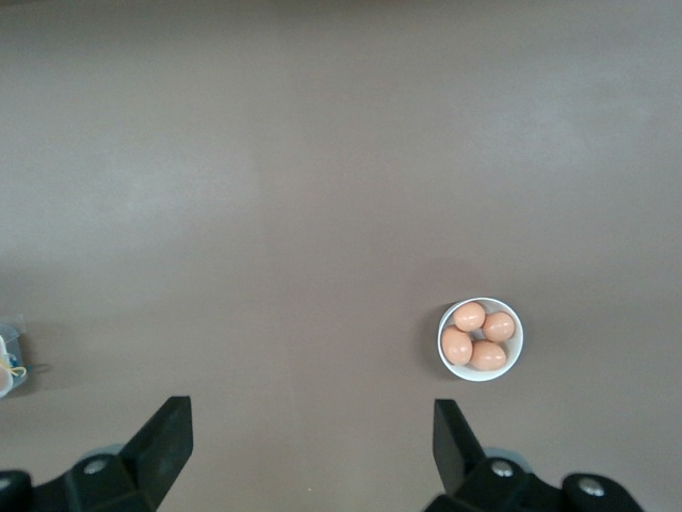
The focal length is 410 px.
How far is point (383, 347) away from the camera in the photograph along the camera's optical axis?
2.003ft

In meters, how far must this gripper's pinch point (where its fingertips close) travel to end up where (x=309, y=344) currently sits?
0.452

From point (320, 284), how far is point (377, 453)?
0.906 feet

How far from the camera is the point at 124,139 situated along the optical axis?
57.7 centimetres

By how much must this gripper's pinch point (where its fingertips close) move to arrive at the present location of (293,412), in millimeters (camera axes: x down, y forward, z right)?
(173, 456, -65)

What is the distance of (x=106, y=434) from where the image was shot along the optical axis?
0.621 m

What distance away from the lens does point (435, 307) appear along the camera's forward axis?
0.605m

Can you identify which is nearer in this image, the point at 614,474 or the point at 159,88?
the point at 159,88

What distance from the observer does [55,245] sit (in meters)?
0.591

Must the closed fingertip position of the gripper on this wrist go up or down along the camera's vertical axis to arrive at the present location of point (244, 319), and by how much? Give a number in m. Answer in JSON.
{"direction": "down", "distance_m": 0.031}

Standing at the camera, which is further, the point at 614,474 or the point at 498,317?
the point at 614,474

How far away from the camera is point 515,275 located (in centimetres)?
60.1

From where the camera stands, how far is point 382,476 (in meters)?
0.631

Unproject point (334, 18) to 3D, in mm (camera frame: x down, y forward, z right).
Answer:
(-328, 562, -13)

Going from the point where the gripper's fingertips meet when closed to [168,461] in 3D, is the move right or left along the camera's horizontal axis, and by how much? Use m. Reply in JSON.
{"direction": "left", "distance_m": 0.045}

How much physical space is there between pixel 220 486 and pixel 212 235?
0.388m

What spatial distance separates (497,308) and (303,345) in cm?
28.5

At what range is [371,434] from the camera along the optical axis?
0.624 metres

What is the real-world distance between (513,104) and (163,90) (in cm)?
48.9

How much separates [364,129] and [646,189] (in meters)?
0.416

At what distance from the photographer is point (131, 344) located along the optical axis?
60.7cm

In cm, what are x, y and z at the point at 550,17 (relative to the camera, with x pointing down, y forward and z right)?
(-33.2, 56.5, 28.6)

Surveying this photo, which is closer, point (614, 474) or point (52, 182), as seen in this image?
point (52, 182)

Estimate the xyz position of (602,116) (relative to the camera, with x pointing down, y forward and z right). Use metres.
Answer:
(-0.200, 0.579, 0.367)

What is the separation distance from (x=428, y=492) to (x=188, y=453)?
0.601 metres
